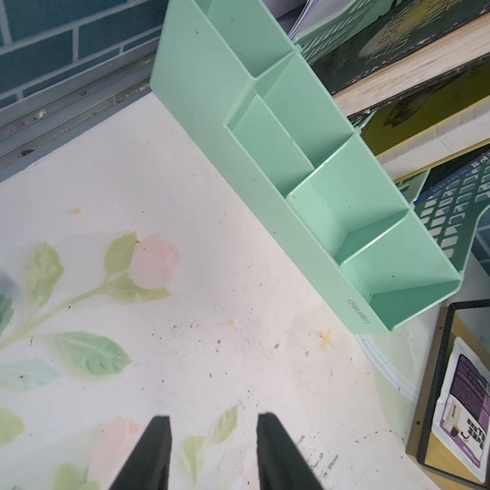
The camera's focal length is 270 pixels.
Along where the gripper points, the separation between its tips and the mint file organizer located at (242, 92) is 18 cm.
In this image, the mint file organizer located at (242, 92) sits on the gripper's right.
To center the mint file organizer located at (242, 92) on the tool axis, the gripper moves 2 cm to the right and 10 cm up.
